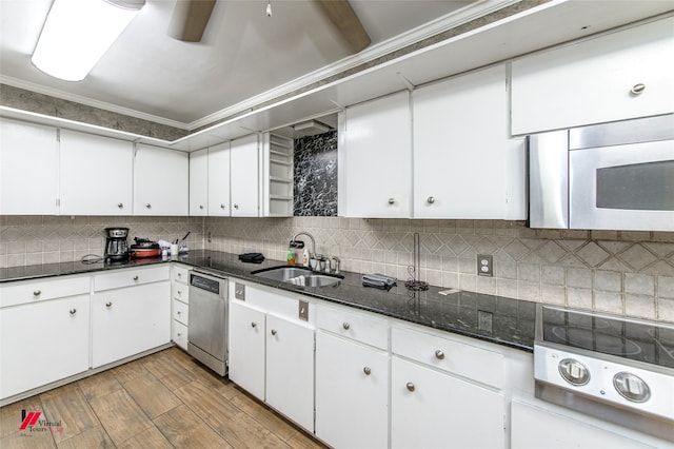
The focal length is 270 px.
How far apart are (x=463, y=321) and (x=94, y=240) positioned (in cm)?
351

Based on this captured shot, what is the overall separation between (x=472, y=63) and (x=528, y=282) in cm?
123

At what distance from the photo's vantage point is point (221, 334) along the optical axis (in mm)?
2307

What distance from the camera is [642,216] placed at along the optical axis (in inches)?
41.3

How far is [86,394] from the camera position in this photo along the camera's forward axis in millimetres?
2168

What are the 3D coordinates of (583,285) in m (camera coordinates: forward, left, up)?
(1.41, -1.27, -0.31)

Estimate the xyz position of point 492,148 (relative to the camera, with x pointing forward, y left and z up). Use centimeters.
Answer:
(139, -79, 39)

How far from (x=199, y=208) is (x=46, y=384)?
1924 mm

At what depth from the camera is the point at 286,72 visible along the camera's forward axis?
2277mm

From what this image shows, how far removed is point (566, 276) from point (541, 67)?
3.46 feet

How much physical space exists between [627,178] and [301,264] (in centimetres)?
220

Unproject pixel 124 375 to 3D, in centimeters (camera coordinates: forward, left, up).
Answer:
(243, 188, -134)

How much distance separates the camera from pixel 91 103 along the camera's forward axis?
275 cm

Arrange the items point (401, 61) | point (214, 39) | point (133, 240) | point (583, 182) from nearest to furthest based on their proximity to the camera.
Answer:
point (583, 182) → point (401, 61) → point (214, 39) → point (133, 240)

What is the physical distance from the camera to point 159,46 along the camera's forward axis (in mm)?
1904

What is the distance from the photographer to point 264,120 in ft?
7.53

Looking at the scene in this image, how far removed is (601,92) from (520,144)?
1.07 feet

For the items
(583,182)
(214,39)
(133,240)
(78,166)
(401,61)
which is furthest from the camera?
(133,240)

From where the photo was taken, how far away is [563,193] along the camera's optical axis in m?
1.19

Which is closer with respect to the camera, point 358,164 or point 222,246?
point 358,164

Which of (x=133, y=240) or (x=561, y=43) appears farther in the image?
(x=133, y=240)

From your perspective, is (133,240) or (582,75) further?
(133,240)

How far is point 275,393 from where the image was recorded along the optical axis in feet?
6.26
